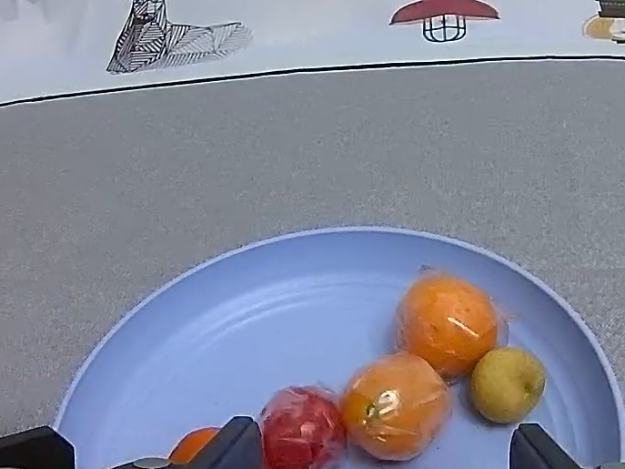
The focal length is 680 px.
direction to move the yellow-green fruit at pixel (x=508, y=385) to reach the blue plate at pixel (x=248, y=321), left or right: left
In this photo, the way the yellow-green fruit at pixel (x=508, y=385) must go, left or right, to reach the wrapped red fruit at pixel (x=303, y=431) is left.
Considering only the image's vertical axis, the way the wrapped red fruit at pixel (x=303, y=431) lies from the blue plate at pixel (x=248, y=321) is down.
